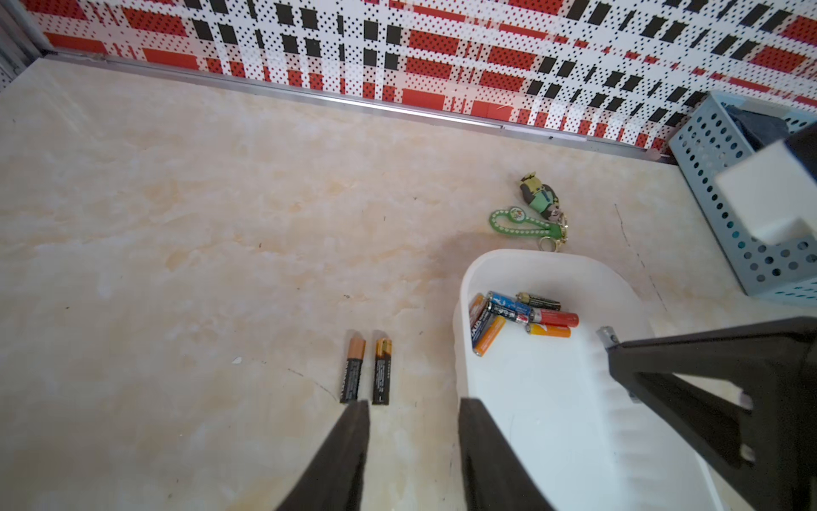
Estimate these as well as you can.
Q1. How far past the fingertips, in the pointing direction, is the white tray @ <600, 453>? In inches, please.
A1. That'd be 3.3 in.

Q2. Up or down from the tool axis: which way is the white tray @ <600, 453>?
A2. It's down in the gripper's frame.

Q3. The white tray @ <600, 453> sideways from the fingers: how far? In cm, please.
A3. From here, 16.2 cm to the right.

